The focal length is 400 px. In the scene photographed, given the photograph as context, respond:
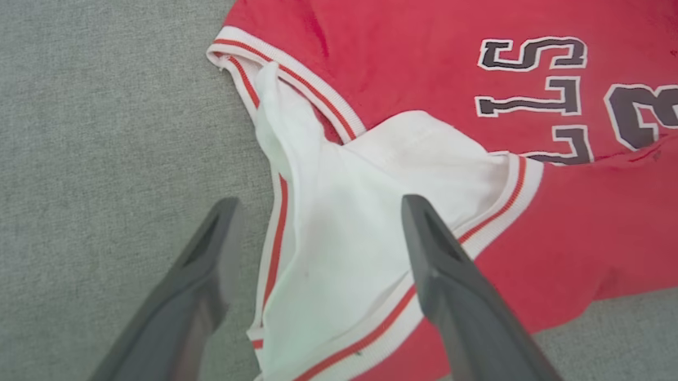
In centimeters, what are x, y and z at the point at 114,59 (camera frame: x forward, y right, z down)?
(20.9, -12.4, -7.2)

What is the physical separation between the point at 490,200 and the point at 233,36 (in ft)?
0.50

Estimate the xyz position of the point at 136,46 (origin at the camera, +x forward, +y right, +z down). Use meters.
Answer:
(0.213, -0.114, -0.081)

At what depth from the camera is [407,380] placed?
16.5cm

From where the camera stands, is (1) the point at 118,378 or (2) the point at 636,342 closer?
(1) the point at 118,378

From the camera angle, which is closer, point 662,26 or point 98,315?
point 98,315

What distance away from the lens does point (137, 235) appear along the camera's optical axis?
0.18 metres

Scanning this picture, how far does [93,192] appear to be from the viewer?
0.19 m

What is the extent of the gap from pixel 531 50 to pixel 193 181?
20.3 centimetres

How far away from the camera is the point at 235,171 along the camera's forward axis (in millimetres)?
195

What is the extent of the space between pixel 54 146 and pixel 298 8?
148mm

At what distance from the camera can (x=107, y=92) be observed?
202 mm

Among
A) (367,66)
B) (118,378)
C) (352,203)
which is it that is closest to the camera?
(118,378)

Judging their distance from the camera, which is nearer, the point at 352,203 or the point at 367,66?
the point at 352,203

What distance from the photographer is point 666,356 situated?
0.660 ft

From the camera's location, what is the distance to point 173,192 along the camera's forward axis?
190 mm

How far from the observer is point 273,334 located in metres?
0.16

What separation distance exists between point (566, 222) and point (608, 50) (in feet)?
0.42

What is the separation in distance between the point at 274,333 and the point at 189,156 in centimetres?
9.4

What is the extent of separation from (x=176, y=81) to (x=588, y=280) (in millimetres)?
223

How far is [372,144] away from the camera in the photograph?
190mm

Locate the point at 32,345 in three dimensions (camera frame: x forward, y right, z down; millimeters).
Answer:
(169, -130, 66)

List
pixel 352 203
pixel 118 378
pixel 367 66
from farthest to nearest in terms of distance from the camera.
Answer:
pixel 367 66 → pixel 352 203 → pixel 118 378
